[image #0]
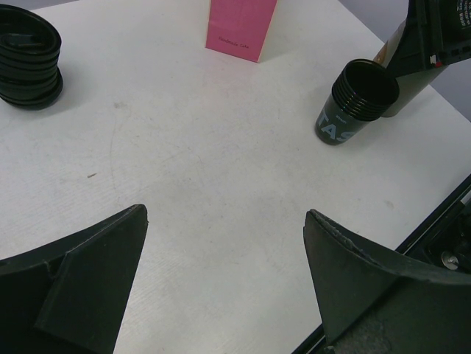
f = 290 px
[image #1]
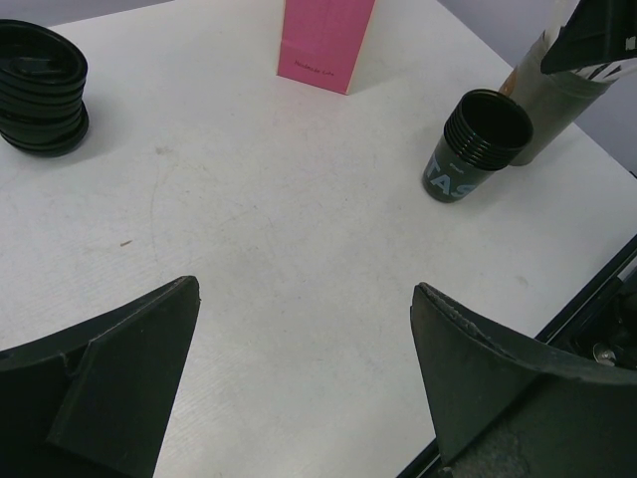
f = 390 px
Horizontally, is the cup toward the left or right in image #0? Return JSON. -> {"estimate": "right"}
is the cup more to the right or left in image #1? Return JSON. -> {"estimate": "right"}
